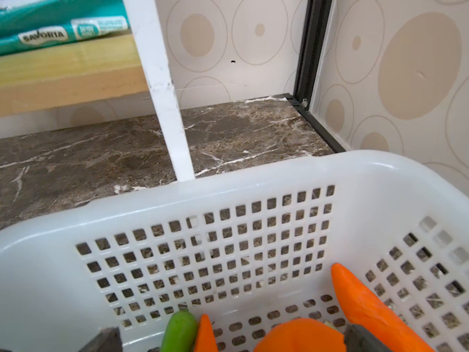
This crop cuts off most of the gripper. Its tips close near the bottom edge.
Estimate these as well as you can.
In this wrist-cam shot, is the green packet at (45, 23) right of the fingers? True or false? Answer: false
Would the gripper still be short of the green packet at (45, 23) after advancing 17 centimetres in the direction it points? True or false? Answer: false
